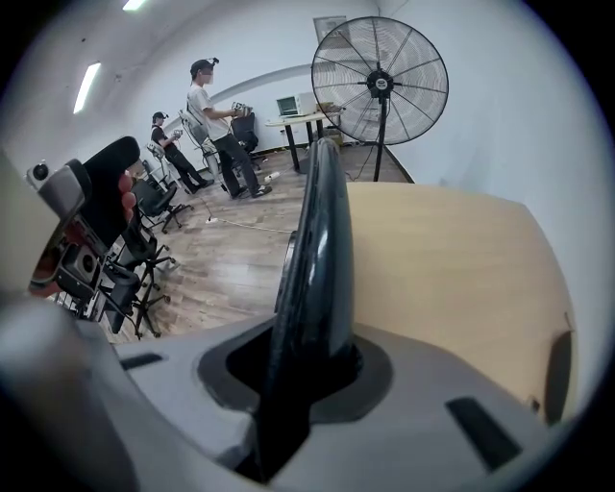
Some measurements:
Question: Seen from the camera, which is farther off, the point at 240,241 or the point at 269,167?
Answer: the point at 269,167

Question: Range to the point at 356,240?
Answer: 0.31 m

Question: Given the point at 245,224 and the point at 338,135, return the one closer to the camera.
Answer: the point at 245,224

Question: The point at 243,119 is how far from the camera?
Answer: 2.17 m

